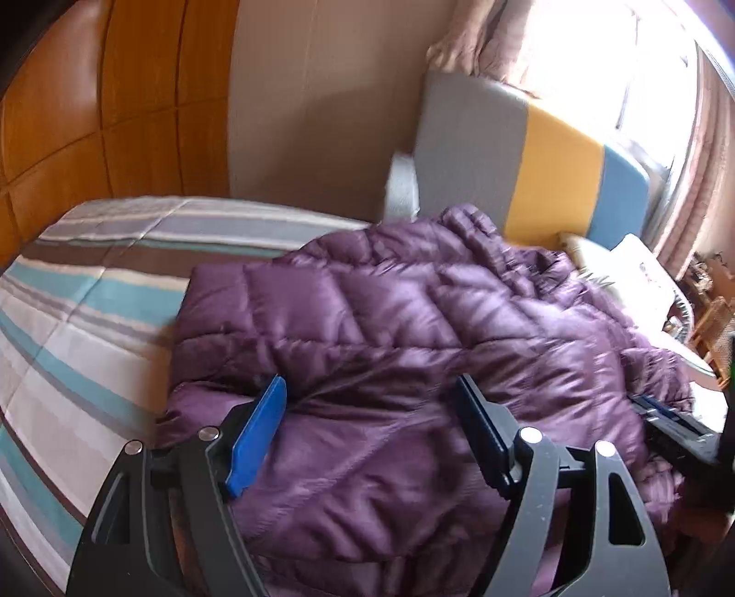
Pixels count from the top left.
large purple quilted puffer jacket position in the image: (390, 321)
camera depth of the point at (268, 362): 13.3 cm
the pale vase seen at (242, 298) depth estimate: no pale vase visible
